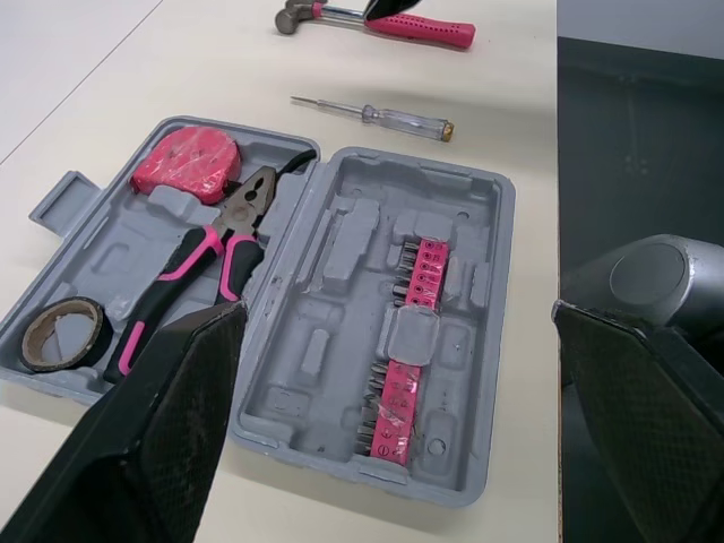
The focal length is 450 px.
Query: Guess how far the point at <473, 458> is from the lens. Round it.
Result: Around 8 inches.
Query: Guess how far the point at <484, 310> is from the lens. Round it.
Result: Around 9 inches.
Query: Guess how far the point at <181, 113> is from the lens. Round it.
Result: Around 14 inches.
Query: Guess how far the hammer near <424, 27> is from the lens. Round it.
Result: Around 16 inches.
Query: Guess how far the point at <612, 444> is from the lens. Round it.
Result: Around 3 inches.
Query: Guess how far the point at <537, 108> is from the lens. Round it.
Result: Around 14 inches.
